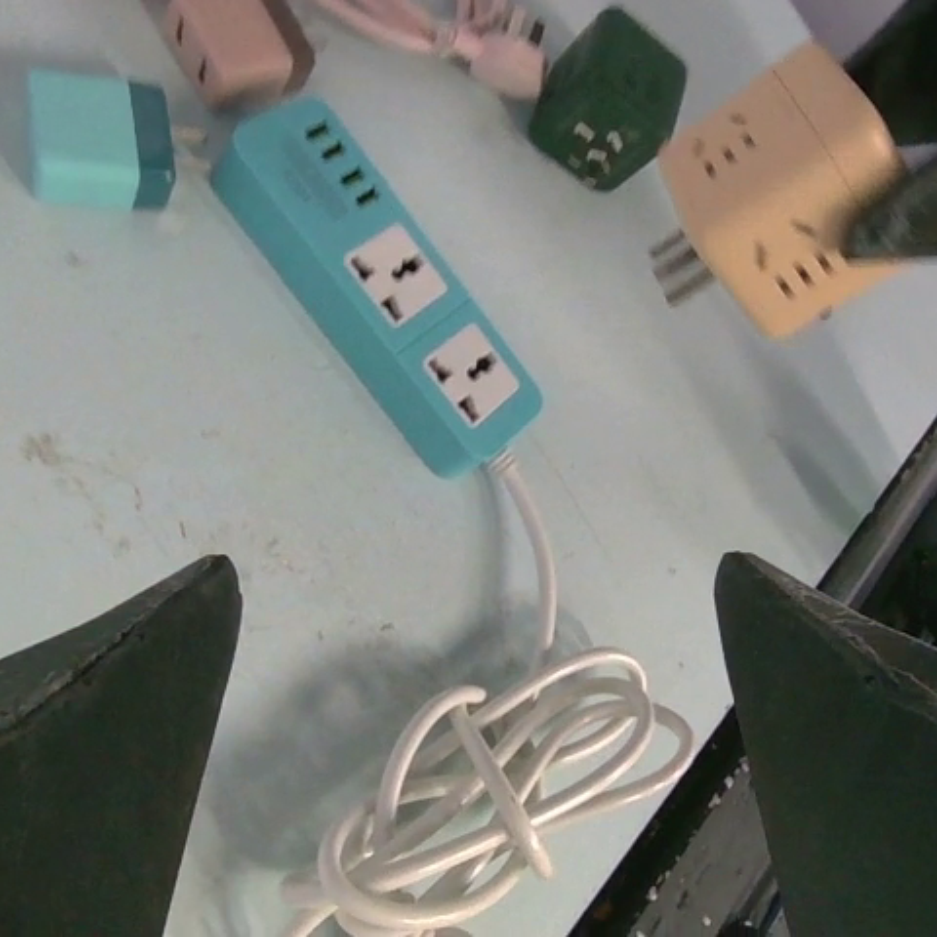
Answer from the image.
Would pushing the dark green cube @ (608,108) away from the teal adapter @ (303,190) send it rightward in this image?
yes
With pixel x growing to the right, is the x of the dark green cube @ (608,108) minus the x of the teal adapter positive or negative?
positive
